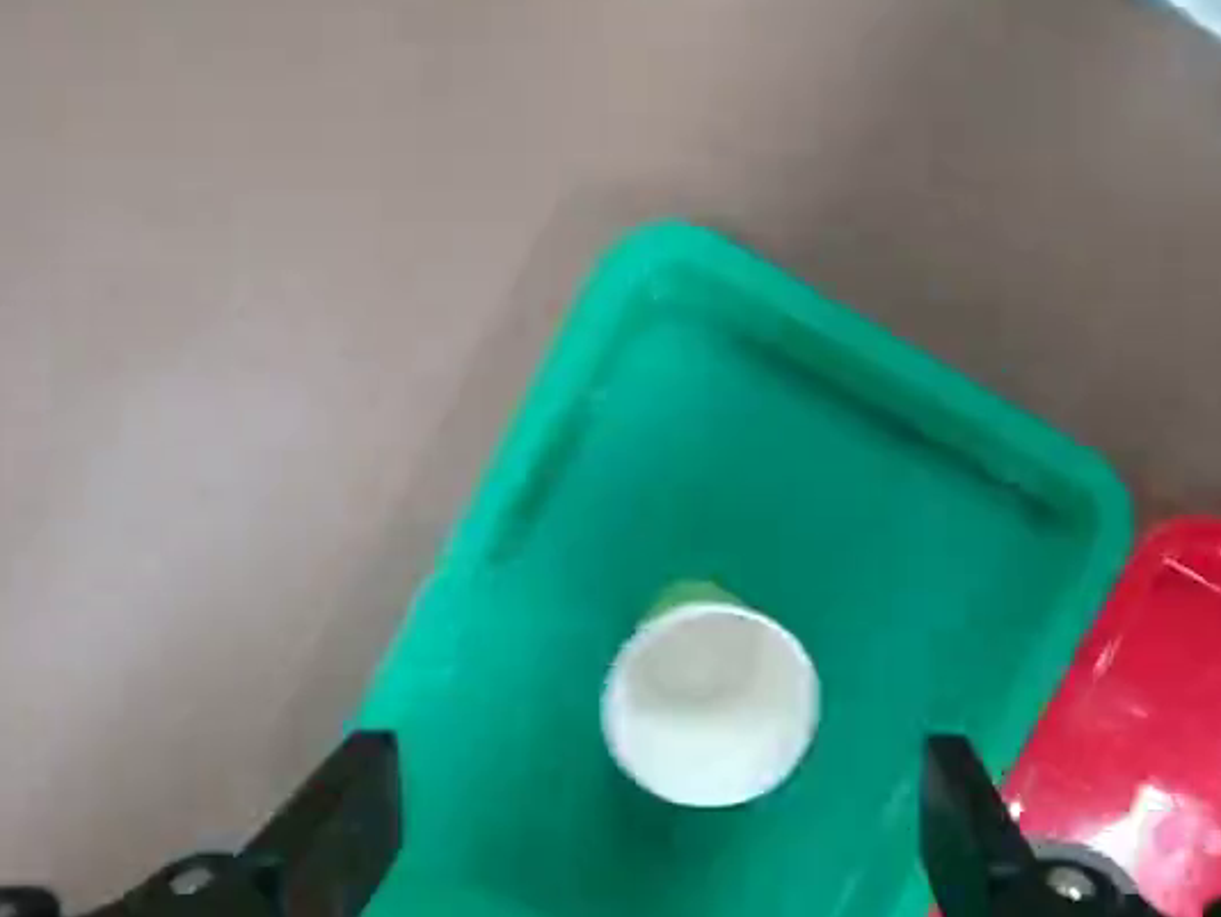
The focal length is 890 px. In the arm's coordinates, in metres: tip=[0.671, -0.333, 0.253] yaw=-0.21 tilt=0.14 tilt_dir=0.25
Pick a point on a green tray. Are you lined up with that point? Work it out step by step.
Green tray: at (721, 428)
Going straight down, the gripper lands at: (634, 534)
Error right in the picture ~ 0.041 m
Error up in the picture ~ 0.049 m
Picture right, in the arm's axes = (cos(yaw), sin(yaw)) = (cos(-0.21), sin(-0.21)) = (0.978, -0.208)
Picture up, in the arm's axes = (-sin(yaw), cos(yaw)) = (0.208, 0.978)
Move = error right * picture right + error up * picture up = 0.041 * (0.978, -0.208) + 0.049 * (0.208, 0.978) = (0.050, 0.039) m
Goal = tip + move = (0.671, -0.333) + (0.050, 0.039) = (0.721, -0.294) m
Distance to move = sqrt(0.050**2 + 0.039**2) = 0.063 m
Lined up (within 0.02 m)? 0.063 >= 0.02, so no
